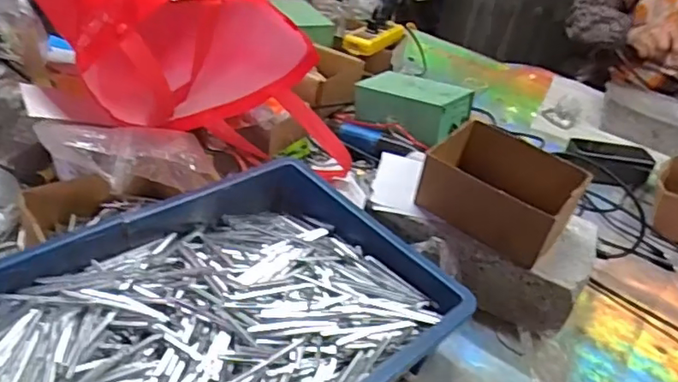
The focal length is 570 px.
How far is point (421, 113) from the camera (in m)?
0.827
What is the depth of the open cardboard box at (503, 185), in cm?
63.9
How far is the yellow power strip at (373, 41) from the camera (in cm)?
107.5
